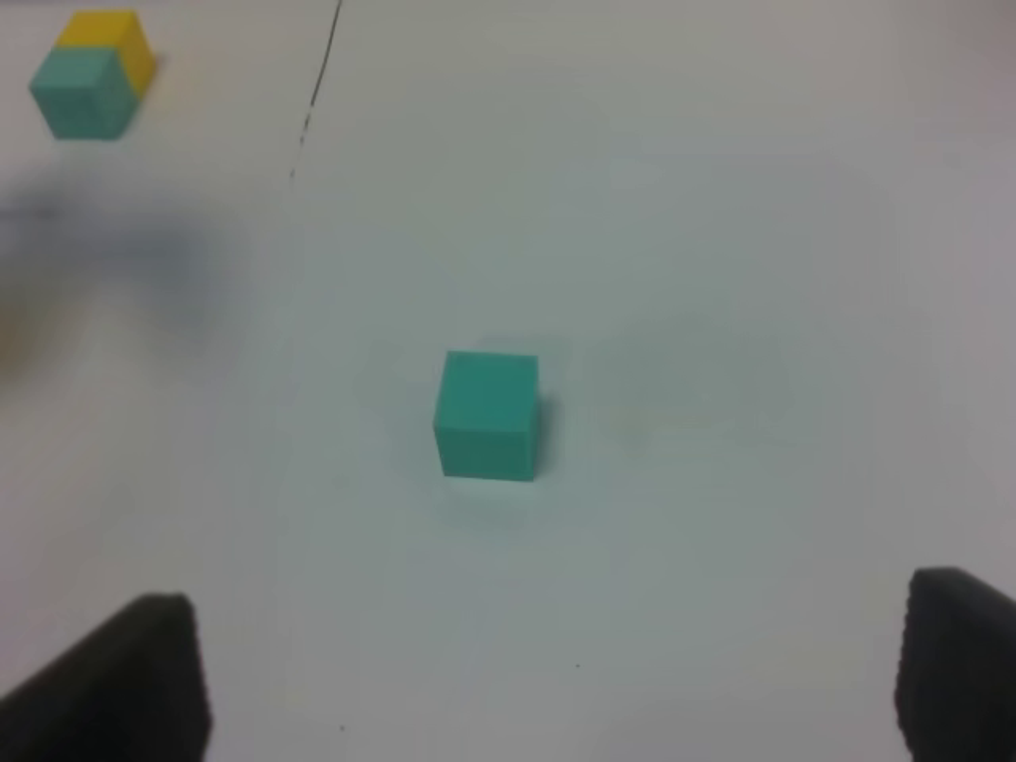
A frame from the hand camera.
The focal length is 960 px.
width (the teal cube located at (x=488, y=397)): 4.0 centimetres
the yellow block depth: 56.4 centimetres
depth to the teal cube located at (x=488, y=397): 37.9 centimetres
